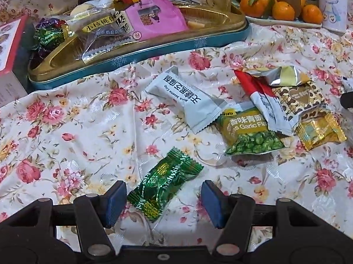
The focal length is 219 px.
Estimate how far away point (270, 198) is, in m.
0.159
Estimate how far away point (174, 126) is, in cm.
20.3
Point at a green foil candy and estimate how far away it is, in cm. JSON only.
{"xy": [164, 183], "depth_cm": 16.2}
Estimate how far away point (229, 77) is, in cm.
23.4
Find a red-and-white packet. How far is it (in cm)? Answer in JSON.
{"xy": [264, 103], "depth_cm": 17.3}
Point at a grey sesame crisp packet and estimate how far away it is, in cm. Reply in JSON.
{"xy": [187, 98], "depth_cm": 19.3}
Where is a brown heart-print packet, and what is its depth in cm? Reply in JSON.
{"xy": [298, 97], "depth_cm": 19.0}
